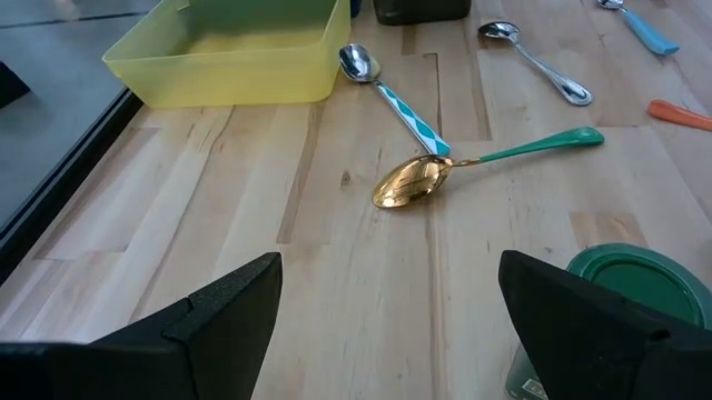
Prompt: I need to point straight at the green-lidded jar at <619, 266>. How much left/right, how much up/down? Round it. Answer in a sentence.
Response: Adjust 0.08 metres right and 0.01 metres down.

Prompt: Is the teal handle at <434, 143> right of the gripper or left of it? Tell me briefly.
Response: Right!

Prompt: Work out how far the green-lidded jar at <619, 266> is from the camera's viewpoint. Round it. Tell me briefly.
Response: Somewhere near 0.12 metres.

